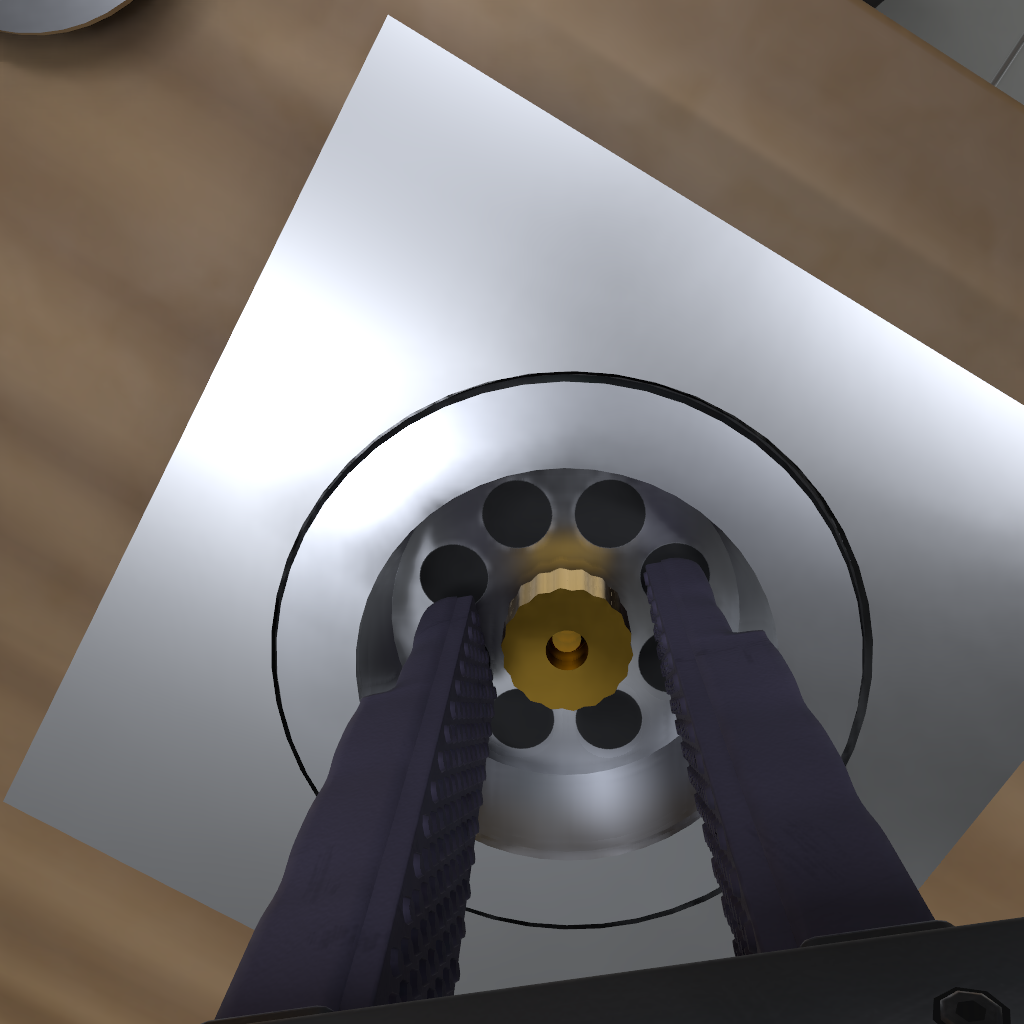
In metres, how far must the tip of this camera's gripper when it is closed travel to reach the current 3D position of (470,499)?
0.035

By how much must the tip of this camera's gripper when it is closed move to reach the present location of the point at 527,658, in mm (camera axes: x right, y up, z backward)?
(-9, -5, 10)

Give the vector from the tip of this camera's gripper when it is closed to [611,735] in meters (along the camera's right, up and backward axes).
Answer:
(0.011, -0.025, -0.012)

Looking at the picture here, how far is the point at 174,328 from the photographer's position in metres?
0.272

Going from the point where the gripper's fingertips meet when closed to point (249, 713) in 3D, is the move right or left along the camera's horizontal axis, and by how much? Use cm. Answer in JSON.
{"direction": "left", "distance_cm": 6.4}

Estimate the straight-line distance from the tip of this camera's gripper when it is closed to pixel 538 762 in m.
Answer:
0.036

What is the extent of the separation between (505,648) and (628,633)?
0.025 metres

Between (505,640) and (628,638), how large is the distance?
25mm

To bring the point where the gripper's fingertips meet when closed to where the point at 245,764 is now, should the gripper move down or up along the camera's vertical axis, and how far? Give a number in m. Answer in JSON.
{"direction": "down", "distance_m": 0.025}

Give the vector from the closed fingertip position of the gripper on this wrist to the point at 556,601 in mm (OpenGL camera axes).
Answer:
(-3, 7, 13)

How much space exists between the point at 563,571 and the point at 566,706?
2.8 centimetres

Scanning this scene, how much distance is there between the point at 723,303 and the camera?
0.167 meters

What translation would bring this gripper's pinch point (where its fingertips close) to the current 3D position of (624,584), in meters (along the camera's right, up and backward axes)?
(0.012, 0.010, -0.004)

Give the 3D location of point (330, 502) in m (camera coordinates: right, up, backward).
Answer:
(-0.034, 0.002, -0.178)

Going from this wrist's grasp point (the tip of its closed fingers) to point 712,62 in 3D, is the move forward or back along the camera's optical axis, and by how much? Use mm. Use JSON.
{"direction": "forward", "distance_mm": 42}

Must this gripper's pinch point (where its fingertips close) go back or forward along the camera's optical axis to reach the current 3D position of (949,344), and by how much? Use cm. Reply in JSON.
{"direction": "forward", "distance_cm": 5.8}

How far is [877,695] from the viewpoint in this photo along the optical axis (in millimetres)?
184

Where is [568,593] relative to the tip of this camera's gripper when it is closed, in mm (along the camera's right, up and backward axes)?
(-1, 9, 13)

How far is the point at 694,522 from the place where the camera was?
0.206 m

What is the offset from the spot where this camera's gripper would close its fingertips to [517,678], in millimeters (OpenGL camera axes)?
(-11, -9, 8)
